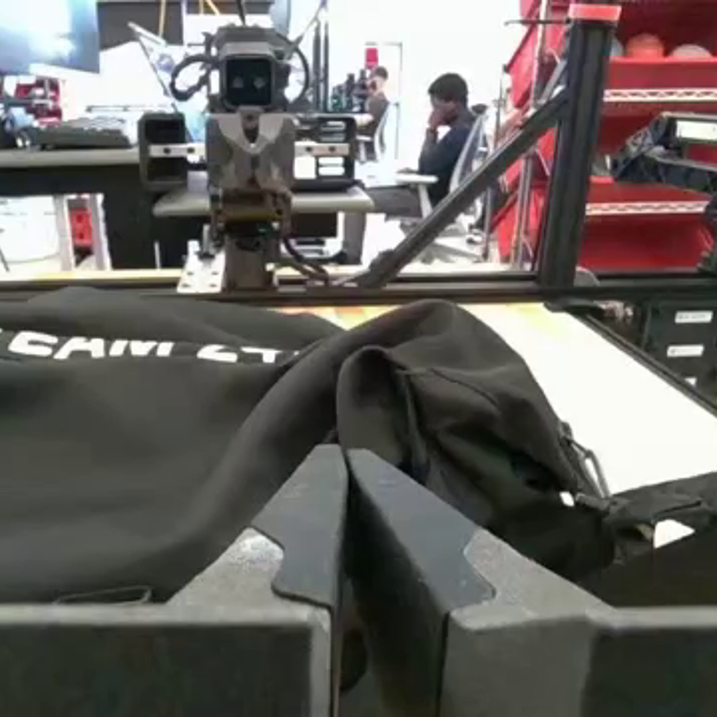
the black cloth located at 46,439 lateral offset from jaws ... 124 millimetres to the left
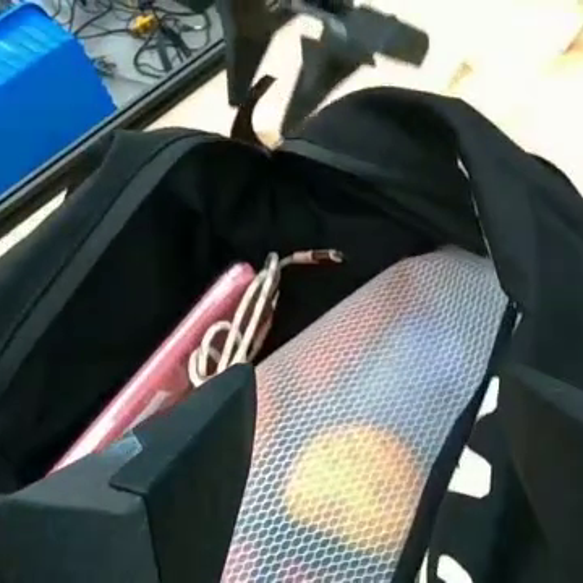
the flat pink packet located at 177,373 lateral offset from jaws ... 85 millimetres to the left
